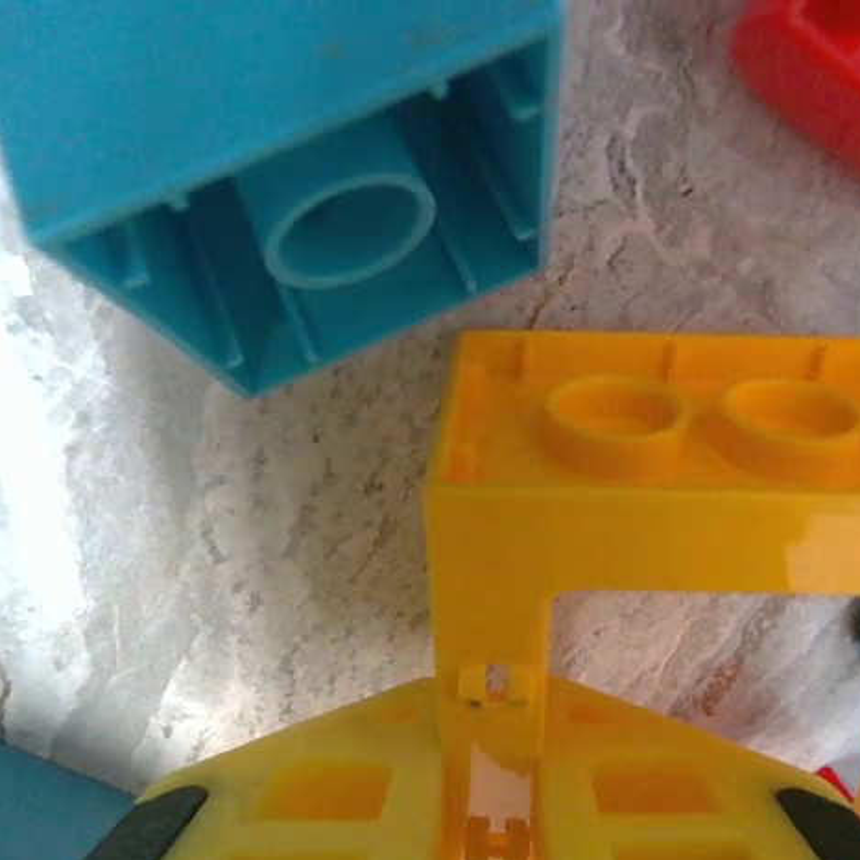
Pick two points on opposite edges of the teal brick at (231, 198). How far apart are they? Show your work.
Real span ~ 3.6 cm
Opposite edges: (15, 198), (552, 198)
Span in pixels = 552 - 15 = 537 px
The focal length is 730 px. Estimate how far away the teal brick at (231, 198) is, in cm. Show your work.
Distance from the camera = focal length * real span / span in pixels = 730 * 3.6 / 537 = 4.9 cm
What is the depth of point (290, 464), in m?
0.084
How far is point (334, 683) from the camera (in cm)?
10.4
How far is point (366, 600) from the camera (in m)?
0.098
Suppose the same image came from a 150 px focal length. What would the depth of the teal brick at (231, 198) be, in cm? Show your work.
Distance from the camera = focal length * real span / span in pixels = 150 * 3.6 / 537 = 1.0 cm
